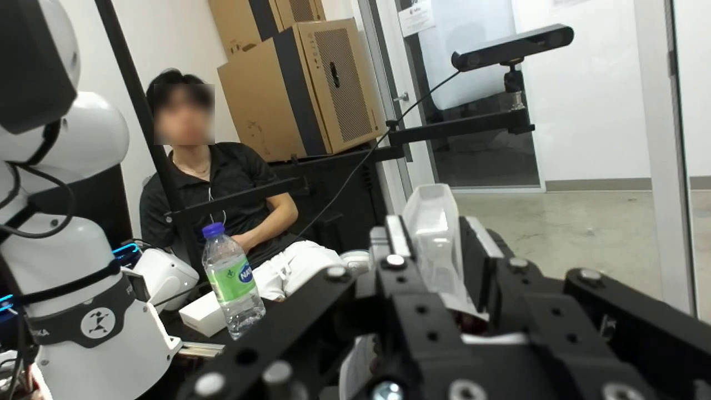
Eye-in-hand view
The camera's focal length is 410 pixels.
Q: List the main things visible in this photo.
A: A white robot arm, a person in a dark shirt, a plastic bottle, cardboard boxes, a camera on a mount, a clear plastic container, a glass door and black gripper parts are in view.
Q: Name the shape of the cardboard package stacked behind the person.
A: Rectangular box
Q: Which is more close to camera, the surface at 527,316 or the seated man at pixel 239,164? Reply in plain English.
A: The surface at 527,316.
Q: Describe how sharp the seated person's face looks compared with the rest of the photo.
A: Heavily blurred
